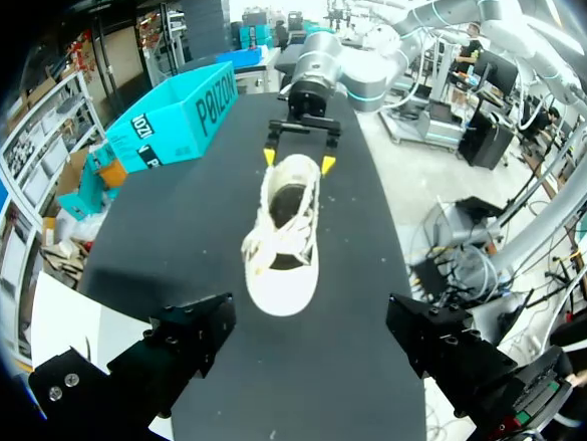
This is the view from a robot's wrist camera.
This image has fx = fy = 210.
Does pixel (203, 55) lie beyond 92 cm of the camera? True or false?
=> True.
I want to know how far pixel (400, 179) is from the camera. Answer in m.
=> 1.441 m.
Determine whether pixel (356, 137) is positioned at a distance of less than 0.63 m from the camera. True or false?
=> True.
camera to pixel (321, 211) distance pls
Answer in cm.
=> 36.5 cm.
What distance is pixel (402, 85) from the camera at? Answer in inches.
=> 88.4 in.
